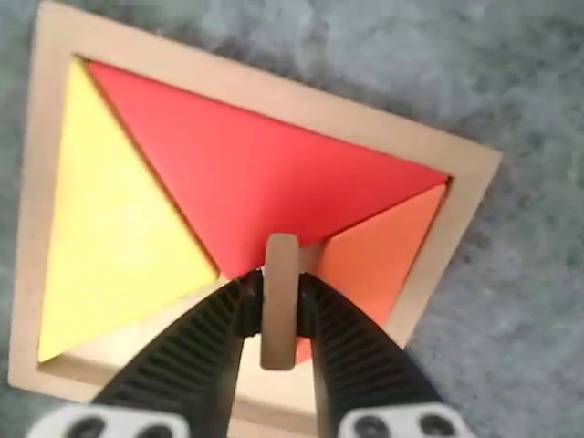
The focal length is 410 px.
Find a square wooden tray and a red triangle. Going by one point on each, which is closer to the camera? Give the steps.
Square wooden tray: pixel (275, 403), depth ≈ 16.0 cm
Red triangle: pixel (248, 175), depth ≈ 11.7 cm
Compare the depths: 11.7 < 16.0
Closer to the camera: red triangle
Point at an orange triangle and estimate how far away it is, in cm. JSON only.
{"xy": [366, 262], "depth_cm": 12.8}
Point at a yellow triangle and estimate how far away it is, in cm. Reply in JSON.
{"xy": [124, 255], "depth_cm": 12.6}
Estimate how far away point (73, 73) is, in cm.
10.7
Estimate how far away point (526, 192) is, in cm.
12.5
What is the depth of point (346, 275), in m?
0.130
